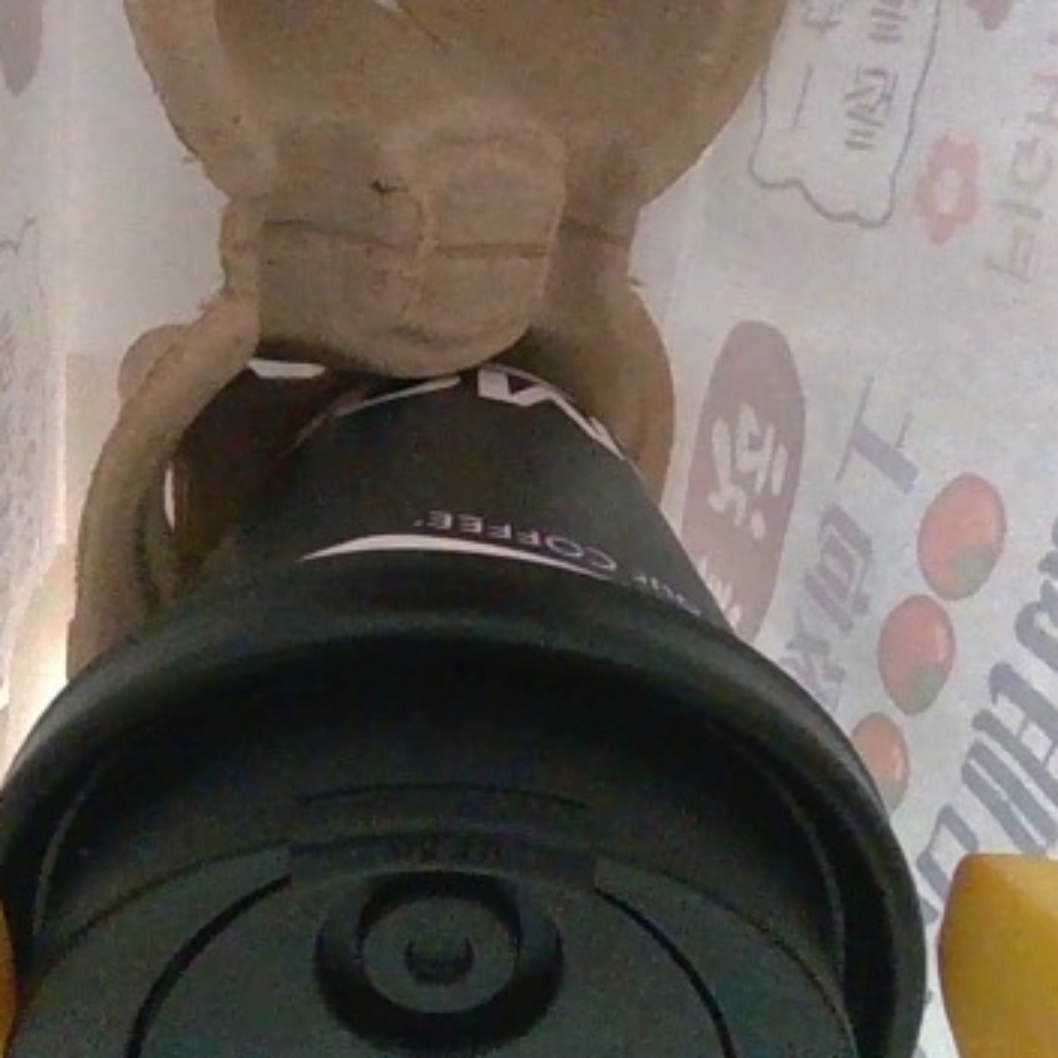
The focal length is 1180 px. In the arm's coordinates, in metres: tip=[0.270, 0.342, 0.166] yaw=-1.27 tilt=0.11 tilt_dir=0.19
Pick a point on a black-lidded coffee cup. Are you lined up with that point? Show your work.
Black-lidded coffee cup: pixel (437, 870)
Going straight down, the gripper lands at: (477, 923)
Gap right in the picture ≈ -0.002 m
Gap up in the picture ≈ 0.016 m
Picture right, in the arm's axes = (cos(yaw), sin(yaw)) = (cos(-1.27), sin(-1.27)) = (0.296, -0.955)
Picture up, in the arm's axes = (-sin(yaw), cos(yaw)) = (0.955, 0.296)
Move = gap right * picture right + gap up * picture up = -0.002 * (0.296, -0.955) + 0.016 * (0.955, 0.296) = (0.015, 0.007) m
Target = tip + move = (0.270, 0.342) + (0.015, 0.007) = (0.285, 0.349) m
Distance to move = sqrt(0.015^2 + 0.007^2) = 0.017 m
Lined up (within 0.02 m)? 0.017 < 0.02, so yes
